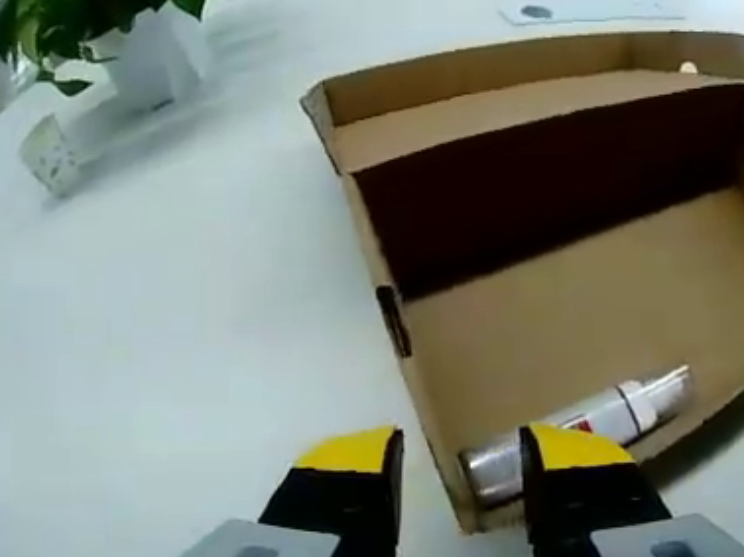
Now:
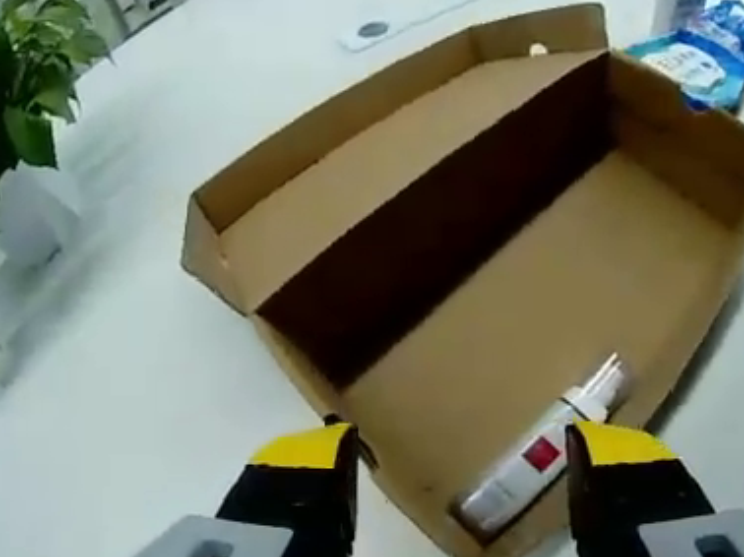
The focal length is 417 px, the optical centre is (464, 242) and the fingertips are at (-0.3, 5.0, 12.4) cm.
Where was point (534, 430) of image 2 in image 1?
[578, 408]
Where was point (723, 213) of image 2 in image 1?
out of view
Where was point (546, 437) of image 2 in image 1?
[588, 421]
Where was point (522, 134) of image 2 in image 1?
[655, 126]
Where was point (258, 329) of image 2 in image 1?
[348, 193]
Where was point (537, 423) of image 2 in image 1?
[583, 404]
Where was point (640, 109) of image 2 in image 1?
out of view
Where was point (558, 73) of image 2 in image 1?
[703, 83]
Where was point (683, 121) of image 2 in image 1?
out of view
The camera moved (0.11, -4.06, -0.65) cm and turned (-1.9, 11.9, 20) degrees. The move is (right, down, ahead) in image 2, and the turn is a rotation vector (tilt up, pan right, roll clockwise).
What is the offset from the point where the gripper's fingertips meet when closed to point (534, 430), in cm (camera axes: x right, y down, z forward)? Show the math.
Same point in image 1: (578, 408)
Lens distortion: too large to triangulate
Depth ≈ 19.5 cm
Right of the camera ≈ 3.6 cm
Down from the camera ≈ 9.5 cm
Offset = (right, down, depth) - fingertips = (3.6, 9.5, 19.5) - (-0.3, 5.0, 12.4) = (3.9, 4.5, 7.1) cm
Is that point where the fingertips would close? no
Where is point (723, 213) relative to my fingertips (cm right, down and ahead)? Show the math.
Same point in image 1: out of view, so can't triangulate
Depth ≈ 28.0 cm
Right of the camera ≈ 20.3 cm
Down from the camera ≈ -2.3 cm
Offset = (right, down, depth) - fingertips = (20.3, -2.3, 28.0) - (-0.3, 5.0, 12.4) = (20.6, -7.3, 15.6) cm
Is that point where the fingertips would close? no
